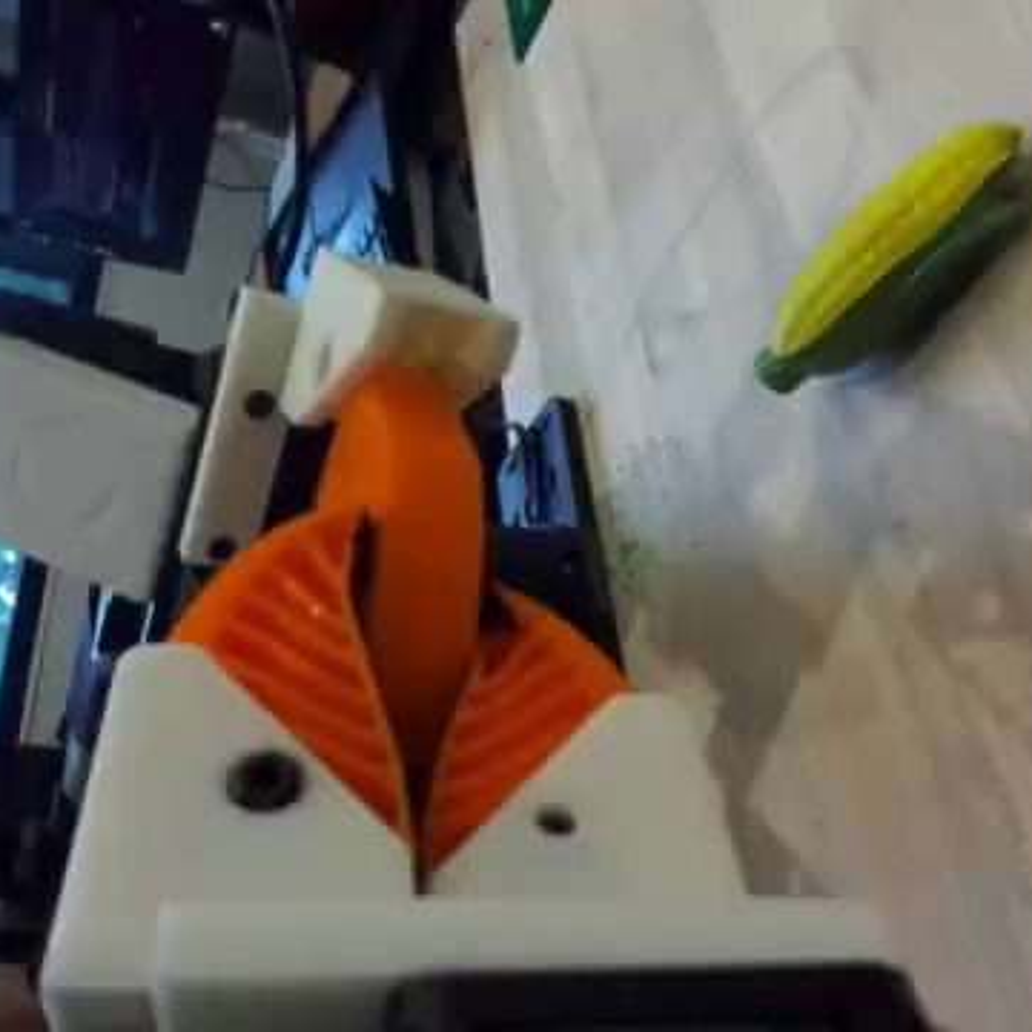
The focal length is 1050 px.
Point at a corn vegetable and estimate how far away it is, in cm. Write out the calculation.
Position in the image: (904, 245)
Endpoints: (847, 216), (948, 309)
Apparent span = sqrt((948 - 847)^2 + (309 - 216)^2) = 137 px
Physical span: about 3.9 cm
Depth = focal length * physical span / apparent span = 1050 * 3.9 / 137 = 29.9 cm
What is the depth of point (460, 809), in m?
0.164
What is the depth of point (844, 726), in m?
0.306
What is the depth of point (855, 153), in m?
0.342
